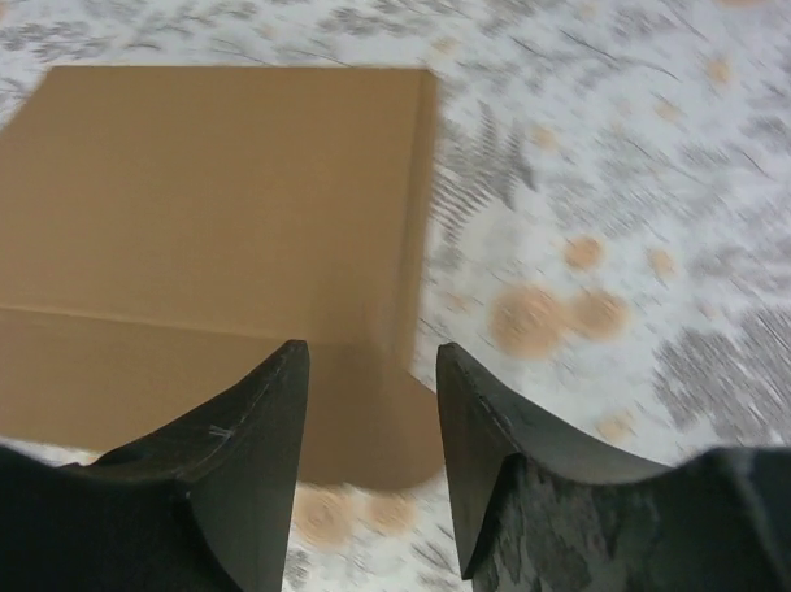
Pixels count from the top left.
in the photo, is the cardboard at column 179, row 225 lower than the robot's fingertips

No.

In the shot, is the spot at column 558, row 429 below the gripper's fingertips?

Yes.

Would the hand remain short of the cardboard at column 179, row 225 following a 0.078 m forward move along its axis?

Yes.

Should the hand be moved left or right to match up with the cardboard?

Should be left.

